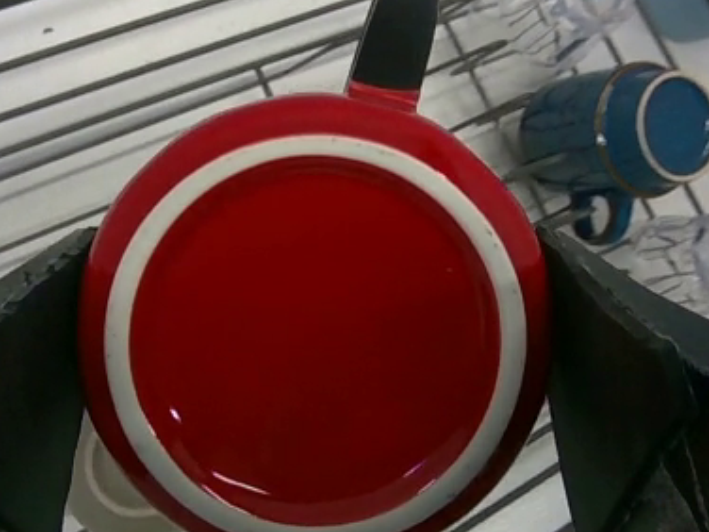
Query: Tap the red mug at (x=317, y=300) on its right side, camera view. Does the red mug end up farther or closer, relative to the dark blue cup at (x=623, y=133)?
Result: farther
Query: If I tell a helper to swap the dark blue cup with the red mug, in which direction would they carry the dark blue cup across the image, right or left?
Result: left
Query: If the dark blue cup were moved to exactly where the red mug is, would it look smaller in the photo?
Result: no
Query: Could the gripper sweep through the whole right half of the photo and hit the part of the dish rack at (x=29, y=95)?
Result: no
